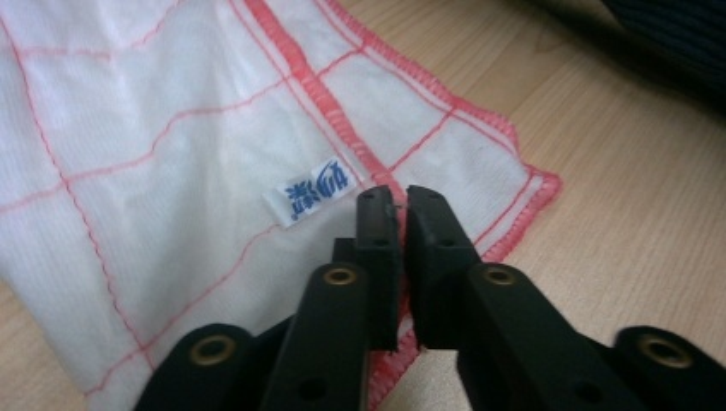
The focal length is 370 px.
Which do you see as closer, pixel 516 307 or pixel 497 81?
pixel 516 307

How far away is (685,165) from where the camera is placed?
15.1cm

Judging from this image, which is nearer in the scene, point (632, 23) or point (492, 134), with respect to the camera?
point (492, 134)

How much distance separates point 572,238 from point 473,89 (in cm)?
7.1

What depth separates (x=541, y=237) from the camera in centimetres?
13.0

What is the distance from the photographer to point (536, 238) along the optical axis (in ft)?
0.425

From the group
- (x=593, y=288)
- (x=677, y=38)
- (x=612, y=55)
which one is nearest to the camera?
(x=593, y=288)

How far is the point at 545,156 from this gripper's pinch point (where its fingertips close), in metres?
0.074

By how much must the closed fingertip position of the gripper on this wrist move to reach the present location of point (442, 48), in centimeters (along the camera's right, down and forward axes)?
(2.6, -7.7, 5.0)

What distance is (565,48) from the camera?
172 millimetres

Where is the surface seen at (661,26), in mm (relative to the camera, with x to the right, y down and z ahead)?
(124, -75, 153)

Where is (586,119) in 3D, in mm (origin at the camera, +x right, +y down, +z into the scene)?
(94, -37, 155)

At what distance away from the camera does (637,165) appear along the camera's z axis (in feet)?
0.486

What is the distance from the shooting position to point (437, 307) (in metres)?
0.078

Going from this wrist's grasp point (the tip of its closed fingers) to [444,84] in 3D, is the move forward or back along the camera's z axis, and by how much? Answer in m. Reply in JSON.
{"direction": "forward", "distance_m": 0.041}

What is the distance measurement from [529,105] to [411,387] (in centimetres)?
12.1

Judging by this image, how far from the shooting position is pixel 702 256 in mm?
134

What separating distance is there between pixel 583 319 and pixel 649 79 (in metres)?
0.123

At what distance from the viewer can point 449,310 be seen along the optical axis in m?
0.078

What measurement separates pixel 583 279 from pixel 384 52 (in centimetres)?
11.8

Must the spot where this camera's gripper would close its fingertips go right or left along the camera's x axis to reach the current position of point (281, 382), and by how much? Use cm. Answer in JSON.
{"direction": "left", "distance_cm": 2.1}

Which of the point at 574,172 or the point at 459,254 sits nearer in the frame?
the point at 459,254

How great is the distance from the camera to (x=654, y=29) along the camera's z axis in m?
0.155

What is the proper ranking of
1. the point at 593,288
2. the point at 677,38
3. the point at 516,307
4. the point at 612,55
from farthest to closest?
the point at 612,55 → the point at 677,38 → the point at 593,288 → the point at 516,307

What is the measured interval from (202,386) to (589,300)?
0.120 metres

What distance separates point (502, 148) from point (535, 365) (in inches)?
3.94

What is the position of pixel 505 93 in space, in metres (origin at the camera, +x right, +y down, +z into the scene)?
(0.060, -0.048, 0.157)
